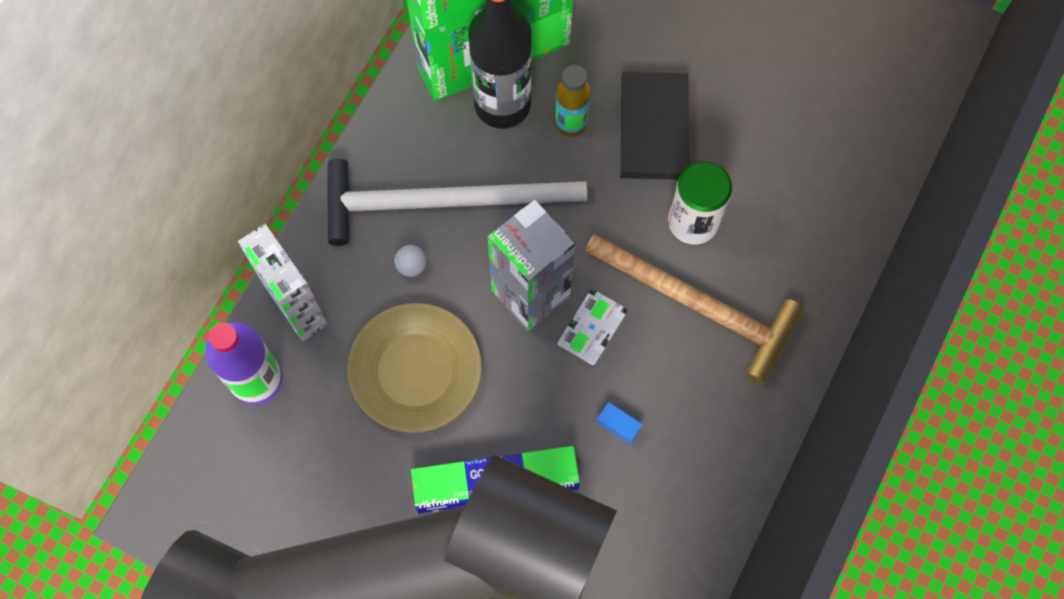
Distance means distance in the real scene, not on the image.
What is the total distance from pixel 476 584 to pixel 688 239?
76.2 cm

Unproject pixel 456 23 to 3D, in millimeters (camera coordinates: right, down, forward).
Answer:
(-91, -333, 1603)

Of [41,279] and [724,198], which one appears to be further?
[41,279]

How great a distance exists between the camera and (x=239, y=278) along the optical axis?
2.57m

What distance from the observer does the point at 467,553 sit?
1010mm

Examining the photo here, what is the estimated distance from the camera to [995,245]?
2595 millimetres

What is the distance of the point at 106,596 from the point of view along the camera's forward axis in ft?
7.82

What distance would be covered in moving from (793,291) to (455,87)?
1.689 ft

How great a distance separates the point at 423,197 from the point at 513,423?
0.31 m

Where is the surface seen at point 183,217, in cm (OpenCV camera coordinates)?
(-58.4, -13.8, 222.6)

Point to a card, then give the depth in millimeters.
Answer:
(592, 327), 1671 millimeters

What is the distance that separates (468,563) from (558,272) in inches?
22.96

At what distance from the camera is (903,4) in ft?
5.95

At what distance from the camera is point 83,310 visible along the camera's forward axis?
204.5cm

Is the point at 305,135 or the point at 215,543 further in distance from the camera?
the point at 305,135

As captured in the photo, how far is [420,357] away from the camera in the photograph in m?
1.65

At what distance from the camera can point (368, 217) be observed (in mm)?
1715

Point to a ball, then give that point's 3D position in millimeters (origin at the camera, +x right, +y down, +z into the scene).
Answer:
(410, 261), at (-151, -48, 1657)

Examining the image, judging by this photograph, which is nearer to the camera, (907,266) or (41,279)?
(907,266)
